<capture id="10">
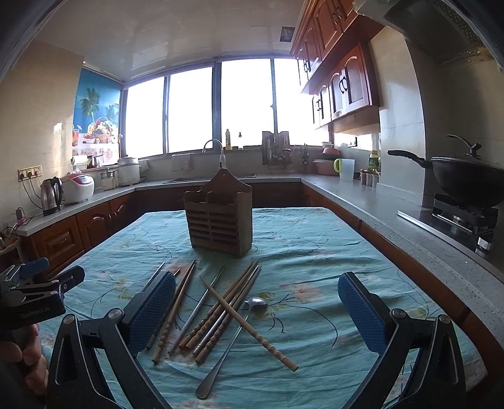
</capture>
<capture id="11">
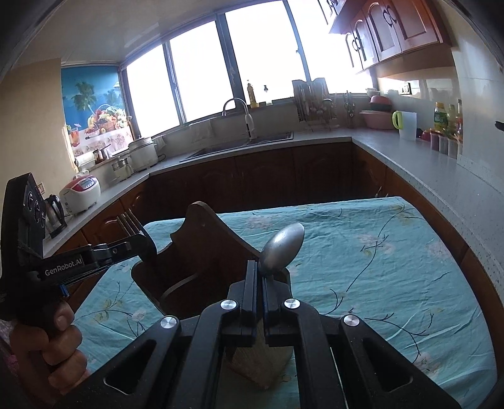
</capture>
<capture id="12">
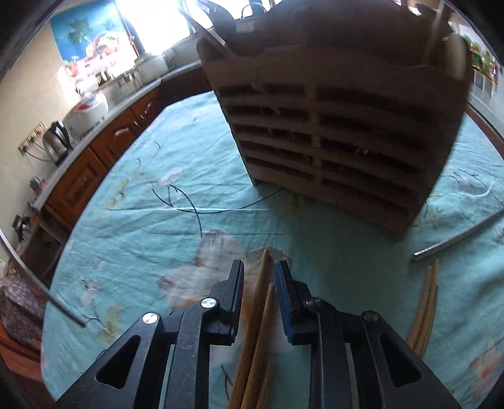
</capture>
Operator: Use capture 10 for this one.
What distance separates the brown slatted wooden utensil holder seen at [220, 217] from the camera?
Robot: Approx. 15.9 in
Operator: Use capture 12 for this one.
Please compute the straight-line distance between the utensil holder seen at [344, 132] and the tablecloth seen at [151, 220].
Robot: Approx. 7.5 in
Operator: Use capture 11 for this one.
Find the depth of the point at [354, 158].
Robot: Approx. 37.7 in
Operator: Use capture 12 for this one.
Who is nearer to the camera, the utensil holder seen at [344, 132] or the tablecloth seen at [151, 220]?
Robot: The utensil holder
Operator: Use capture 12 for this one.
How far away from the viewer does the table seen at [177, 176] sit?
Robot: Approx. 8.7 in
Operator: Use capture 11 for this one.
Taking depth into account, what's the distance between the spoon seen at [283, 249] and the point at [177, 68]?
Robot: Approx. 88.8 in
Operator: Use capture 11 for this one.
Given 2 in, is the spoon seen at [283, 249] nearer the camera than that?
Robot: Nope
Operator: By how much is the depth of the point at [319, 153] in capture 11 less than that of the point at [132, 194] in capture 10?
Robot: 15.9 in
